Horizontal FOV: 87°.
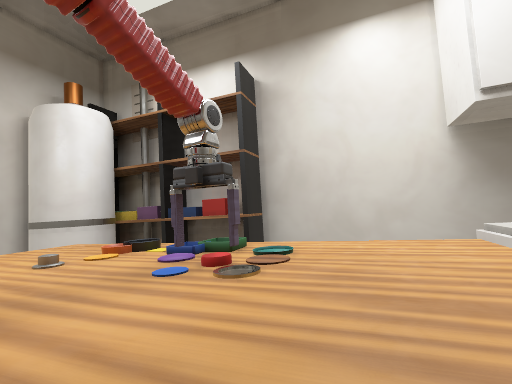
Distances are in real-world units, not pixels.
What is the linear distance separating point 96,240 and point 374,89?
2384 mm

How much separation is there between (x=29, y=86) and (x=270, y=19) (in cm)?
209.2

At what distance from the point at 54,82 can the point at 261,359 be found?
122.20 inches

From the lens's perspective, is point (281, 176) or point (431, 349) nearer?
point (431, 349)

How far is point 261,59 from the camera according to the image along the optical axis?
224.5 centimetres

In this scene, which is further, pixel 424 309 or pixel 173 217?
pixel 173 217

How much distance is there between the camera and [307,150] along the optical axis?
81.56 inches

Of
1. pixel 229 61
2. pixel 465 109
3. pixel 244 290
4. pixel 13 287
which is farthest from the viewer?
pixel 229 61

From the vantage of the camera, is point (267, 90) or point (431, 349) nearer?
point (431, 349)

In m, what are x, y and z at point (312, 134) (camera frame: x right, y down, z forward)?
(0.434, -0.442, 2.063)

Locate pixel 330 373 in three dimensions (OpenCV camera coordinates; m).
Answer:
(0.051, 0.124, 0.183)

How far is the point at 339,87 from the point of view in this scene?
2004 millimetres

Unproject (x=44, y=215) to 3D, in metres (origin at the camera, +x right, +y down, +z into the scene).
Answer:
(-1.553, 0.172, 1.970)

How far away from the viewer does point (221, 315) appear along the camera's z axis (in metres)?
0.297

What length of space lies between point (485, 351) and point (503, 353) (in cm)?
1.0

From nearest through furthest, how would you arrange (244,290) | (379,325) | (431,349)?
(431,349) → (379,325) → (244,290)

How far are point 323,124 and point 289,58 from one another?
623 mm

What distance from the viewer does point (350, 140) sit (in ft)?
6.428

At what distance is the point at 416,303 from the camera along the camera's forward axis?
0.298m

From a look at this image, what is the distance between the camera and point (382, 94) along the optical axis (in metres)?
1.894

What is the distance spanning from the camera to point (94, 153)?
2.154m

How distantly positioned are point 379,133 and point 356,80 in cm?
43.1

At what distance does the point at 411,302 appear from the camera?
0.302m
